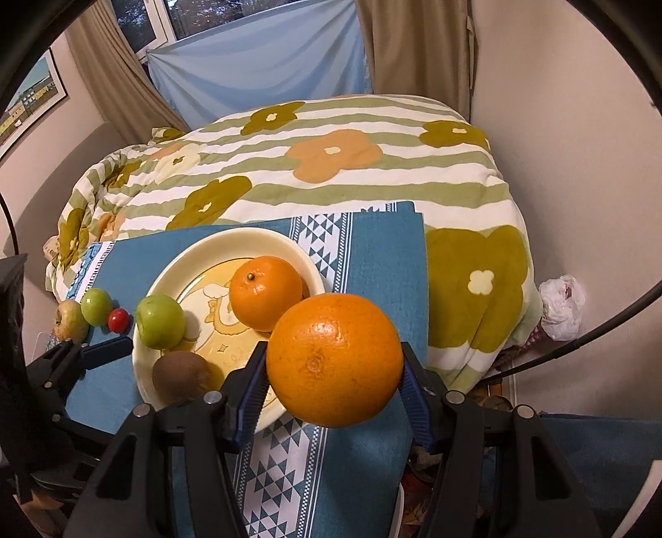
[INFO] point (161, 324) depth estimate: 7.2 in
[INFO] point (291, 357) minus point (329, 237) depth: -6.5 in
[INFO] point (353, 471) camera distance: 5.6 in
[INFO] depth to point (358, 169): 24.2 in
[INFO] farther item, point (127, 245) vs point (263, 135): point (263, 135)
